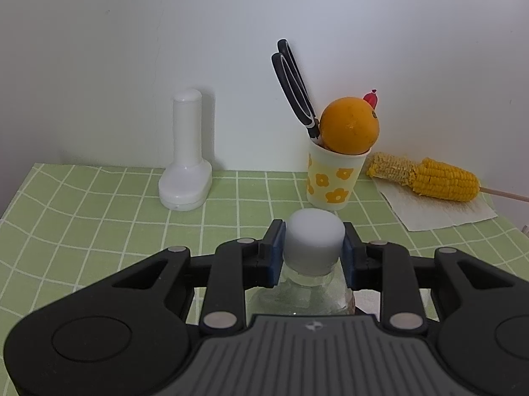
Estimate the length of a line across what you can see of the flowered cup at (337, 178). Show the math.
Real size ≈ 5.5 cm
Edges: (307, 173), (355, 181)
Size in pixels = √((355 − 307)² + (181 − 173)²) = 49 px
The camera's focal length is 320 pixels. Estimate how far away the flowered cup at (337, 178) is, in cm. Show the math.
Distance from the camera = focal length × real size / size in pixels = 320 × 5.5 / 49 = 35.9 cm
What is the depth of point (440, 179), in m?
0.406
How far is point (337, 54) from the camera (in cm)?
36.5
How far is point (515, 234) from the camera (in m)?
0.361
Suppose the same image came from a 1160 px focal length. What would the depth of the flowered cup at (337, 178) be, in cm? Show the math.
Distance from the camera = focal length × real size / size in pixels = 1160 × 5.5 / 49 = 130.2 cm
